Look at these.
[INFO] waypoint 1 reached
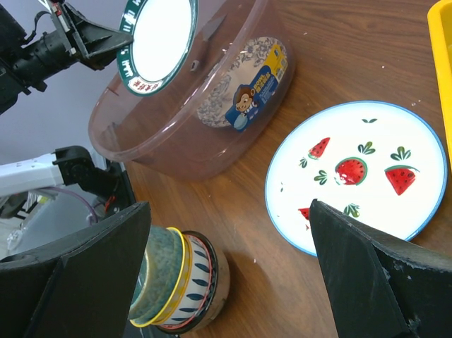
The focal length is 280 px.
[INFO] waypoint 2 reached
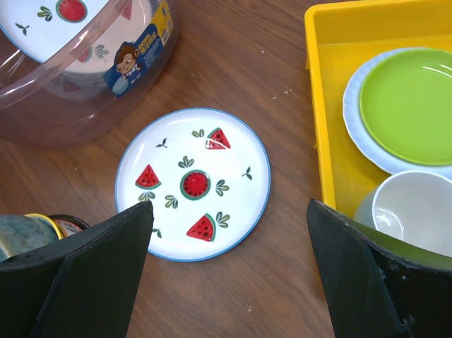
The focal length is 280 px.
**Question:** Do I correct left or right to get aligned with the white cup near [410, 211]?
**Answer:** right

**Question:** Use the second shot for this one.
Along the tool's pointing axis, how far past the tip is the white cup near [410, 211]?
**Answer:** 7.8 centimeters

